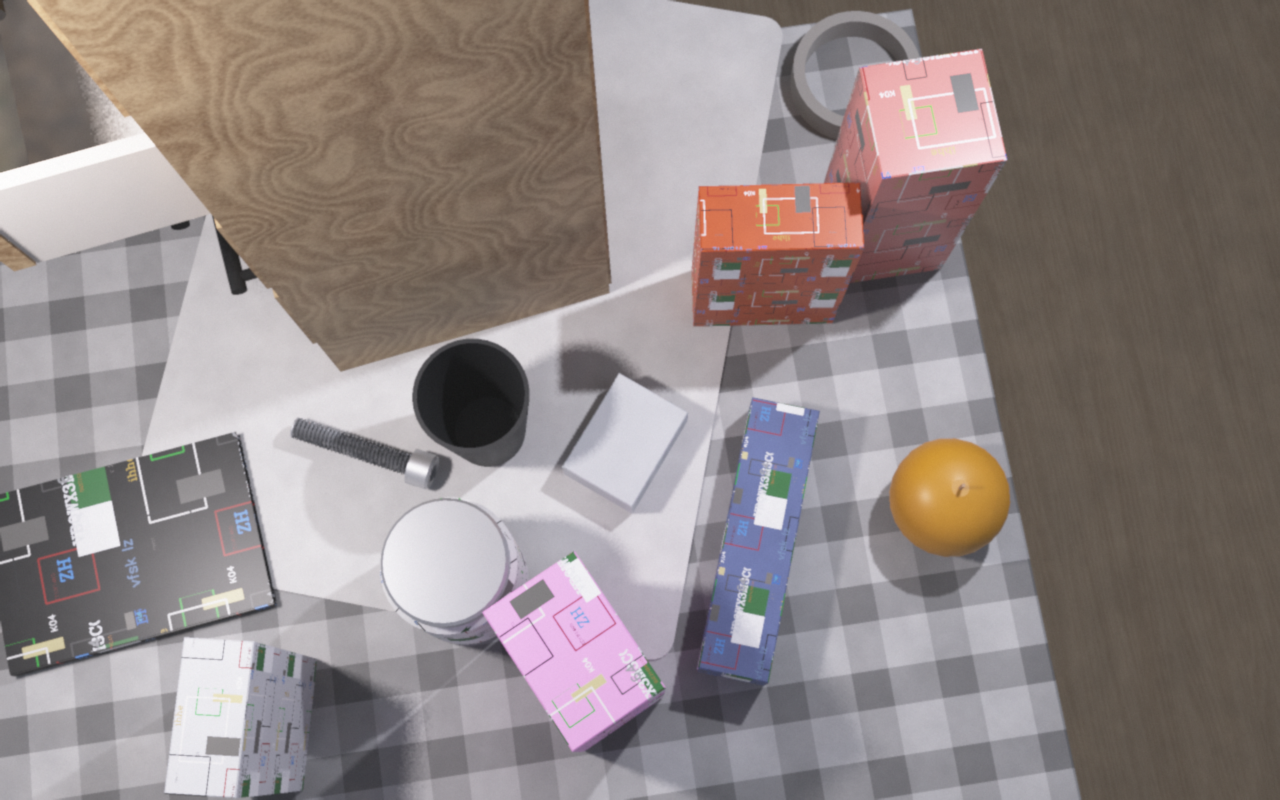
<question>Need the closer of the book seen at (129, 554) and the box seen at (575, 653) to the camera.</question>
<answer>box</answer>
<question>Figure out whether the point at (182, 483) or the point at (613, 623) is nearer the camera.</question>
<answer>point at (613, 623)</answer>
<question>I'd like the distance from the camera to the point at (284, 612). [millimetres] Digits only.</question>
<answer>1015</answer>
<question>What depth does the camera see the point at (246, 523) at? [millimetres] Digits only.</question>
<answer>1016</answer>
